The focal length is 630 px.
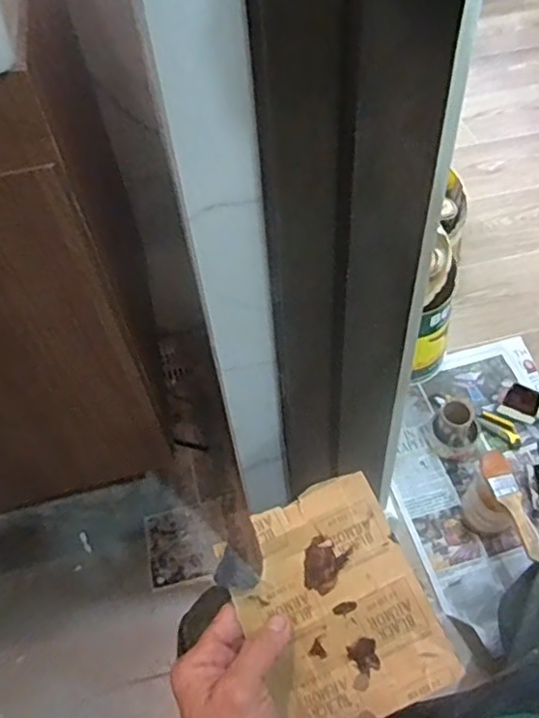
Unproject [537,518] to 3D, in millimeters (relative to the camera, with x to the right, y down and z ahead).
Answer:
(423, 251, 978)

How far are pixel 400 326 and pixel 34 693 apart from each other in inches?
30.92

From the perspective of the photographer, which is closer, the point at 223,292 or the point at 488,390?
the point at 223,292

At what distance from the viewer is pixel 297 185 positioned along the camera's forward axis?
0.40 meters

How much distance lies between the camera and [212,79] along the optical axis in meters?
0.34

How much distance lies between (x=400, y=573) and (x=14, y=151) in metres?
0.42

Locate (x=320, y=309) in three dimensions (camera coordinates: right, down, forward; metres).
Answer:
(0.039, -0.038, 0.487)

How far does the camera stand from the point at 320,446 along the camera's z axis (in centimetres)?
65.3

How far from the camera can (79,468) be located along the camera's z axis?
2.675 feet

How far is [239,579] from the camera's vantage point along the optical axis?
393 mm

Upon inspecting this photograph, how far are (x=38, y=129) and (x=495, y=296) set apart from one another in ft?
3.34

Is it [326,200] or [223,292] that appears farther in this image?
[223,292]

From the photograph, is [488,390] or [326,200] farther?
[488,390]

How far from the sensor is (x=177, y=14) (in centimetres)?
31.4

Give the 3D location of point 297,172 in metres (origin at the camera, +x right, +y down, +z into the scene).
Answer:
(0.018, -0.116, 0.394)

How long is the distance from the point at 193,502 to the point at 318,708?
718mm

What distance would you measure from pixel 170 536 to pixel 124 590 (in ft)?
0.36

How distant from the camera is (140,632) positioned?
95.4cm

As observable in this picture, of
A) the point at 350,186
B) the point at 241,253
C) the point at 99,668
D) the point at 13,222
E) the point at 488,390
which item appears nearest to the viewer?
the point at 350,186

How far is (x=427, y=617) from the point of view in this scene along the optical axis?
0.38m

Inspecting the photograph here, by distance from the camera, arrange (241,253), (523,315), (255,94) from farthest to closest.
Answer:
(523,315) → (241,253) → (255,94)

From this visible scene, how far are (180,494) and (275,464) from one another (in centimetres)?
44.7

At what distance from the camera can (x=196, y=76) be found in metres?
0.34
